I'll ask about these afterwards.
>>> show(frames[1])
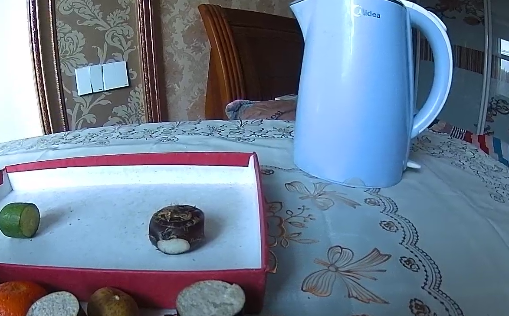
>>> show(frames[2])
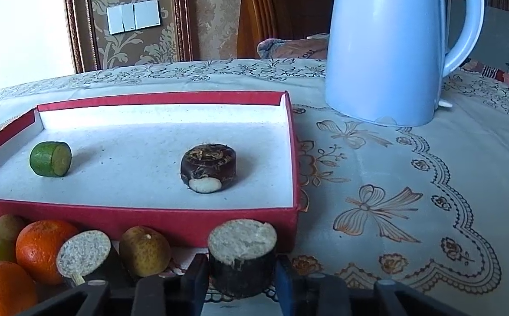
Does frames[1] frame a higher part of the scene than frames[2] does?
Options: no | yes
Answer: yes
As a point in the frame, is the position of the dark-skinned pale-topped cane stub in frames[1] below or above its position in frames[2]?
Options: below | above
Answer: below
